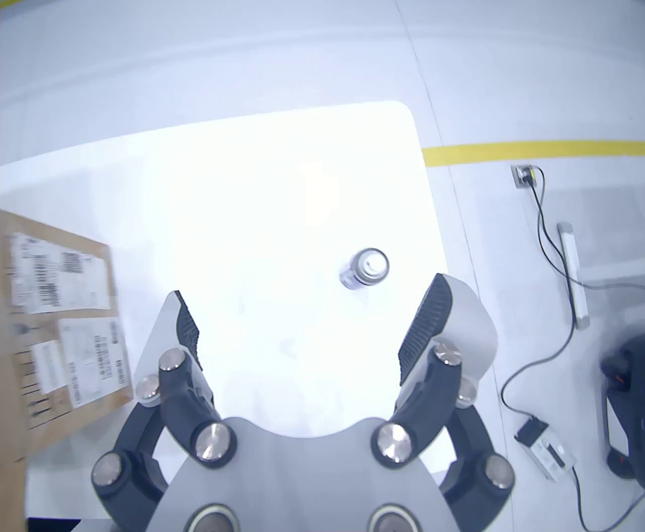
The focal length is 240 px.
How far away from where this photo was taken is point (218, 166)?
379mm

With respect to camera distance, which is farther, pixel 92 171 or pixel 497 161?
pixel 497 161

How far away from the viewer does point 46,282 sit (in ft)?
0.821

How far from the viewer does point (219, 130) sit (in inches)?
15.13

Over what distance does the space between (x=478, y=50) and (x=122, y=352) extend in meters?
1.848

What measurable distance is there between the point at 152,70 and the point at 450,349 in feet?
5.326

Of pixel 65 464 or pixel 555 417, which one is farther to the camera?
pixel 555 417

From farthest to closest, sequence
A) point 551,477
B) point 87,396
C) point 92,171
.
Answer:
point 551,477, point 92,171, point 87,396

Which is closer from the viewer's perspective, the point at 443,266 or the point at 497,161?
the point at 443,266

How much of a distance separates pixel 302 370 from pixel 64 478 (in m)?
0.391

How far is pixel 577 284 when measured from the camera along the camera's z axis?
101.0 centimetres

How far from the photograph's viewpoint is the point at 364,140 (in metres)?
0.397

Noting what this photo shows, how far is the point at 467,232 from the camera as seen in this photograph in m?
1.054

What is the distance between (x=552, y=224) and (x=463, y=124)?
0.612 m

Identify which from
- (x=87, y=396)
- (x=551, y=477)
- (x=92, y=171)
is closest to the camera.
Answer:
(x=87, y=396)

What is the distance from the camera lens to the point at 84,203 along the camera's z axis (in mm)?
364

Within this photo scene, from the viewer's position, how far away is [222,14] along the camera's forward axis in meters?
1.115

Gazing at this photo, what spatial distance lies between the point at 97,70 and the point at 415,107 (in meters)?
1.567

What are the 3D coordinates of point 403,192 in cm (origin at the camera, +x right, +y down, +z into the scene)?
(14.2, -12.2, 39.0)

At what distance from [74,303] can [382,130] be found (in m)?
0.503

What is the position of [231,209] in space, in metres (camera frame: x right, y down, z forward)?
(-0.132, -0.089, 0.373)

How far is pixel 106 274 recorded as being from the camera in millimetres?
344

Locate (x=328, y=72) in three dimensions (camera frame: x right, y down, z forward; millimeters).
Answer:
(58, -919, 1091)
